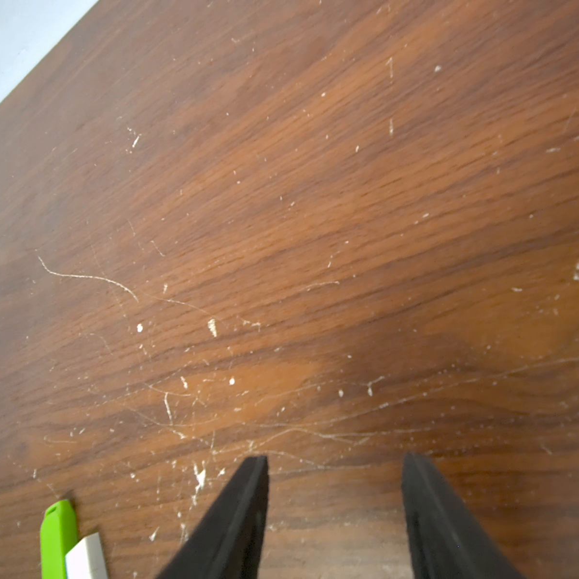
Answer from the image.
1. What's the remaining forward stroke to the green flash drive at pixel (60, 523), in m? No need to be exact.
0.05
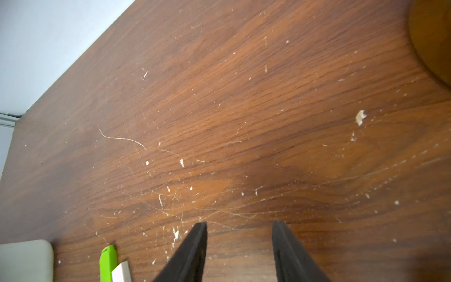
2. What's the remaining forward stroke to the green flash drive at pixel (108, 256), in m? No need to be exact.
0.05
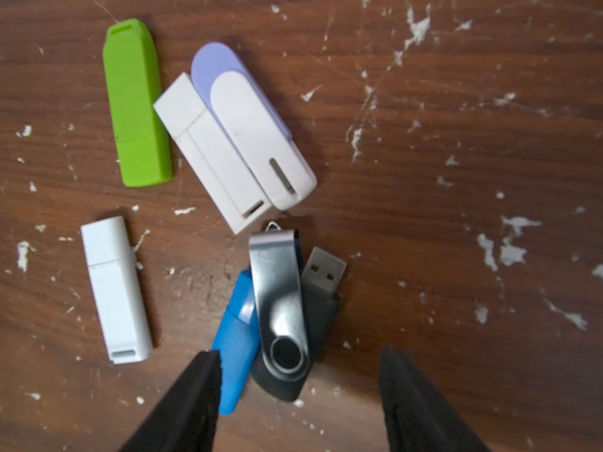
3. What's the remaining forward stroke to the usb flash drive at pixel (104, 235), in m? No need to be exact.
0.05
